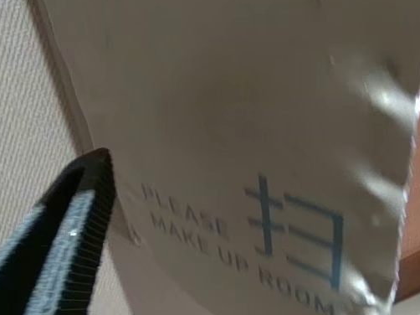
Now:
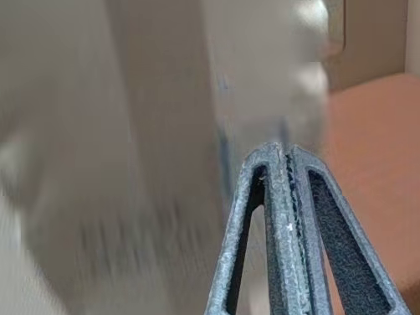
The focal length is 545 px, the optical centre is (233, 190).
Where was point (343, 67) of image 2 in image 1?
hidden
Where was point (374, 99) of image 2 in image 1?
hidden
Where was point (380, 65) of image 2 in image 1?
hidden
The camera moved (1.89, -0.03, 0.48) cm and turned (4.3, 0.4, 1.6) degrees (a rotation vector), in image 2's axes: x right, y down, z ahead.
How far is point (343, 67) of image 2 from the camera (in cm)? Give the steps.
Match in image 1: hidden, so can't triangulate
Depth by eye ≈ 101.4 cm
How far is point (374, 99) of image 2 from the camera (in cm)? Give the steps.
Match in image 1: hidden, so can't triangulate
Depth by eye ≈ 99.8 cm
